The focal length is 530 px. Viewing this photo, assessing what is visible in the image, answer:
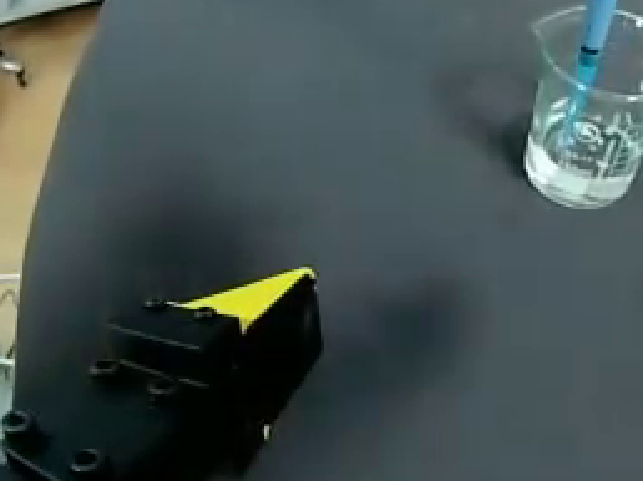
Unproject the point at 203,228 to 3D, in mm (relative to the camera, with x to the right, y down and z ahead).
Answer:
(-61, -4, 267)

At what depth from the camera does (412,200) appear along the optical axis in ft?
0.84

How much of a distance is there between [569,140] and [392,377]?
0.13m

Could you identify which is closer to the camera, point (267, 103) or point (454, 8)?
point (267, 103)

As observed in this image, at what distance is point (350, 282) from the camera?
0.24m

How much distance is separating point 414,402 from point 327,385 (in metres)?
0.04

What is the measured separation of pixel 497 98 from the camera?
28.2 centimetres

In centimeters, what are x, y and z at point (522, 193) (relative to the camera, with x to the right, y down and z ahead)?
(9.9, -2.2, 24.8)

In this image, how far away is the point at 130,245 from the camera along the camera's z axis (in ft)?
0.88

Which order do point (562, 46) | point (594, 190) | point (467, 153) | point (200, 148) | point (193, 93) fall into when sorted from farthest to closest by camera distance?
1. point (193, 93)
2. point (200, 148)
3. point (467, 153)
4. point (594, 190)
5. point (562, 46)

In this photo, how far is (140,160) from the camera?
29.8 cm

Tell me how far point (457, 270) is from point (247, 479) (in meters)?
0.13

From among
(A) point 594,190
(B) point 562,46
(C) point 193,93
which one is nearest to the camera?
(B) point 562,46

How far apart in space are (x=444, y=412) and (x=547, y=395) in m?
0.04

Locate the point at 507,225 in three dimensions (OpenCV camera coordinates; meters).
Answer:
(0.087, -0.006, 0.240)

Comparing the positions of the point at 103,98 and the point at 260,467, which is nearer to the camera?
the point at 260,467

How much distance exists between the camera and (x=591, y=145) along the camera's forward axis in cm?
19.7

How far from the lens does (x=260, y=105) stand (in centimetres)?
30.7

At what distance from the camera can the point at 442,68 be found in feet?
0.99

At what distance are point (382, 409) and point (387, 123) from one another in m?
0.16

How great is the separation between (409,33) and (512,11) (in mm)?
78

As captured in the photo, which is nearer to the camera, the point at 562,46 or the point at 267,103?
the point at 562,46

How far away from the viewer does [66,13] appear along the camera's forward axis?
1.80 meters
